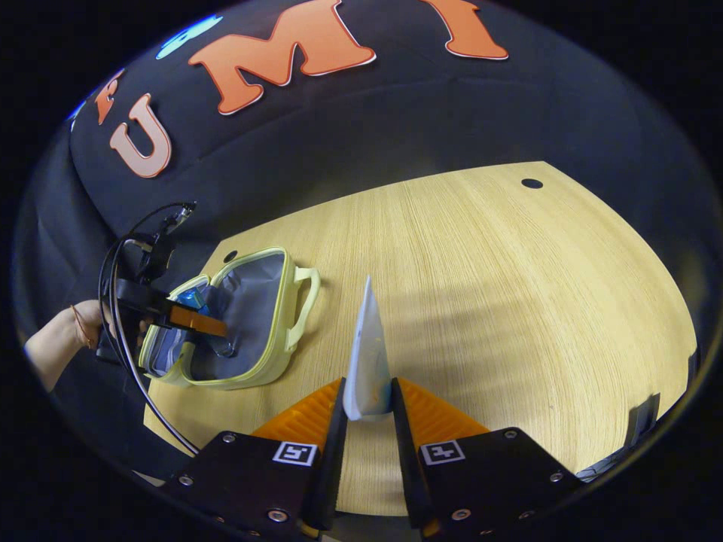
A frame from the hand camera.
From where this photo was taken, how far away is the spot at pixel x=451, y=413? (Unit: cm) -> 9.1 centimetres.
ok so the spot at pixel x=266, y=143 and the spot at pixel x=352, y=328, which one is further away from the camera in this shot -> The spot at pixel x=266, y=143.
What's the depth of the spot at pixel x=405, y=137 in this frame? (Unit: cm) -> 49.5 centimetres.
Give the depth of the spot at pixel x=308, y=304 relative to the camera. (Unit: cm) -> 35.3 centimetres.
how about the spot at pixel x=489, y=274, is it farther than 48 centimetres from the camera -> No.
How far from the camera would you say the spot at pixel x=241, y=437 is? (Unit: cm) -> 6.3 centimetres.
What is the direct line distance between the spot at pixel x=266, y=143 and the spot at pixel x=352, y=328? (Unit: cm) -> 51.5 centimetres.
